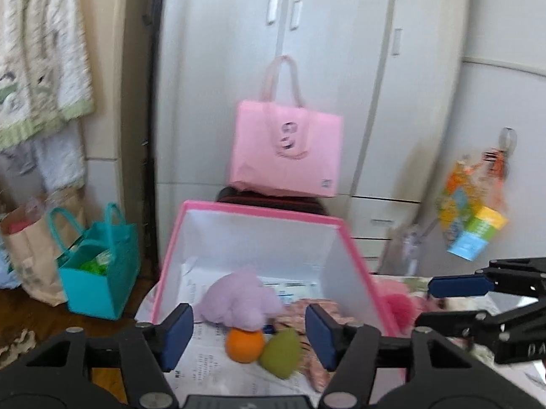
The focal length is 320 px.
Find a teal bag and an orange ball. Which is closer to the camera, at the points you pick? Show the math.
Teal bag: pixel (97, 276), depth ≈ 81.1 cm
Orange ball: pixel (244, 344), depth ≈ 30.4 cm
Depths: 30.4 < 81.1
Closer: orange ball
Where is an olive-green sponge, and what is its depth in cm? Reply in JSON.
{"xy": [280, 351], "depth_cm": 30.2}
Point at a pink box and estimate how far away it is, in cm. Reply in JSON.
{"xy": [261, 213], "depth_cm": 38.9}
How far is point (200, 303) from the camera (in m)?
0.347
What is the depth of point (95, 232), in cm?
101.4
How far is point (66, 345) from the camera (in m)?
0.083
